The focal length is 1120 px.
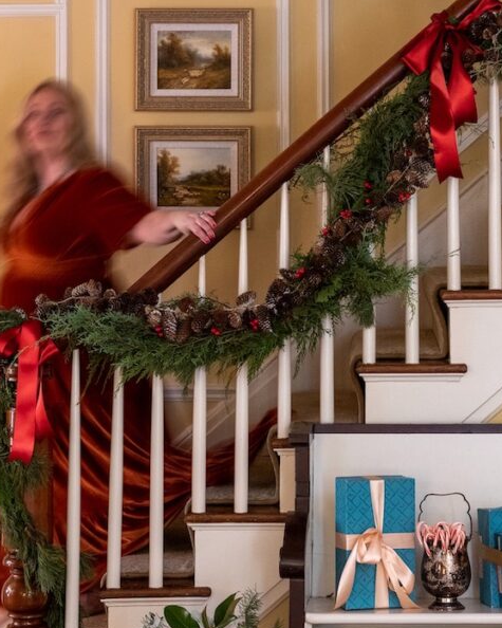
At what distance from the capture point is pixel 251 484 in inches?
138

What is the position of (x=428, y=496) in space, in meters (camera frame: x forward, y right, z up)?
(3.00, 0.48, -0.49)

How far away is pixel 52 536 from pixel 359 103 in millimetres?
1459

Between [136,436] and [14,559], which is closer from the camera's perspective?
[14,559]

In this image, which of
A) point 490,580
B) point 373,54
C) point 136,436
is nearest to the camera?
point 490,580

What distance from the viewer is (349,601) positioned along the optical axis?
2780 mm

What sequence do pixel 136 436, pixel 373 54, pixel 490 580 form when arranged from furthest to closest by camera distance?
1. pixel 373 54
2. pixel 136 436
3. pixel 490 580

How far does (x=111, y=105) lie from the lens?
4436 mm

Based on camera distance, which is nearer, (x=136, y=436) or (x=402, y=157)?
(x=402, y=157)

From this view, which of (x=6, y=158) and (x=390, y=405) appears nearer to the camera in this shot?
(x=390, y=405)

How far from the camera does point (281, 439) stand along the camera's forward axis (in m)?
3.09

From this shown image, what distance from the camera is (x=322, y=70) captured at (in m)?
4.37

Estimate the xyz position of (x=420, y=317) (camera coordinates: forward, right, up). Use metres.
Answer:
(3.78, 0.57, -0.01)

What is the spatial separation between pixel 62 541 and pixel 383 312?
1433 millimetres

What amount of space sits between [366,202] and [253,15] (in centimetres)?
162

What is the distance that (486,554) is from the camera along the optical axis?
2.86m

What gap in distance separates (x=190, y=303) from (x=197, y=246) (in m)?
0.16

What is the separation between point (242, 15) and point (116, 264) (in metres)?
1.09

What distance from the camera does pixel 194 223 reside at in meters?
3.14

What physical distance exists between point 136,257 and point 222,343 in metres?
1.40

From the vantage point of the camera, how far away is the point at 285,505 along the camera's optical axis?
3114mm

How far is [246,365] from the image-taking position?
312 centimetres

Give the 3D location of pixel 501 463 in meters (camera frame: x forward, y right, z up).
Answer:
(3.00, 0.68, -0.40)
